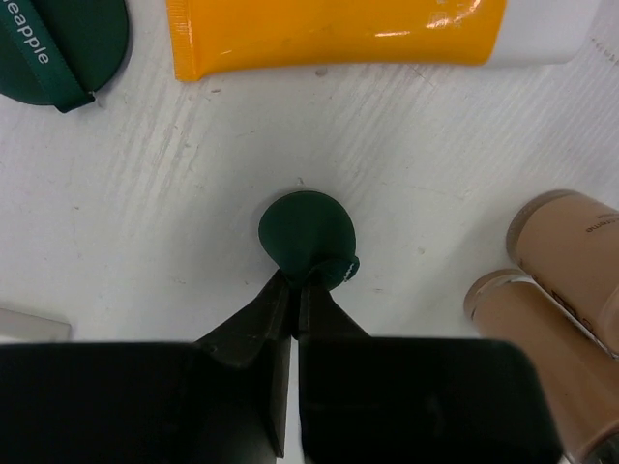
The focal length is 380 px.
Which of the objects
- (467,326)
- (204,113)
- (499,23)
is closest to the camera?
(499,23)

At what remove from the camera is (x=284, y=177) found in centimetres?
13.4

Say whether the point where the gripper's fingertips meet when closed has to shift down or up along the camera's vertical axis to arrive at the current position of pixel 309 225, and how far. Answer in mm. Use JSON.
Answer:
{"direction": "up", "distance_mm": 20}

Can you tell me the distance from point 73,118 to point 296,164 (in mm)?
74

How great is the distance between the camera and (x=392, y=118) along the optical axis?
12.8 centimetres

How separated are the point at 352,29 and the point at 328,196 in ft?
0.178

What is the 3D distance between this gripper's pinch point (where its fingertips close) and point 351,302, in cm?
2.7

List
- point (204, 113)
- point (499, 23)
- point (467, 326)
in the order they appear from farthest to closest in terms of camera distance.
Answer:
point (467, 326)
point (204, 113)
point (499, 23)

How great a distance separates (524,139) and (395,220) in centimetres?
5.4

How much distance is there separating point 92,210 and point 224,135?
0.056m

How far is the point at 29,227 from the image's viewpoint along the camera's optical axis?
0.442 ft

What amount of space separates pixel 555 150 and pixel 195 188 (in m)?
0.131

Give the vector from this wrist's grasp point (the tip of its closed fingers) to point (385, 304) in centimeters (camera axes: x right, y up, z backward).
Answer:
(3.7, -1.2, -1.2)

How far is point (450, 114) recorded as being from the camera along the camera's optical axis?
0.421ft

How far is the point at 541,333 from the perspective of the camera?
0.423 ft

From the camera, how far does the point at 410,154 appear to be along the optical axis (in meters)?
0.133

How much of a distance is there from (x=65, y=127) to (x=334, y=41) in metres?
0.090

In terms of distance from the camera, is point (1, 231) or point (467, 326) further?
point (467, 326)

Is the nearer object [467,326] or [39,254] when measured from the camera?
[39,254]

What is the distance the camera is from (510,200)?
0.145m

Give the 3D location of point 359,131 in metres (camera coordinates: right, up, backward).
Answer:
(0.016, 0.036, -0.129)

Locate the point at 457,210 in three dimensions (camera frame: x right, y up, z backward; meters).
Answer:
(0.056, 0.010, -0.145)

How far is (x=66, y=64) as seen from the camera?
4.23 inches

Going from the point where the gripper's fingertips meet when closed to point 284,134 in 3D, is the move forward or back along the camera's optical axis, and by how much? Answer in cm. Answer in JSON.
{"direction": "back", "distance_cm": 2.2}

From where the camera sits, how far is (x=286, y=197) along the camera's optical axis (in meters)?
0.133

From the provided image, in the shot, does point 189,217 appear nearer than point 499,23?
No

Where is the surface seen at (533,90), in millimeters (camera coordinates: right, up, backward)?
(75, 50, -127)
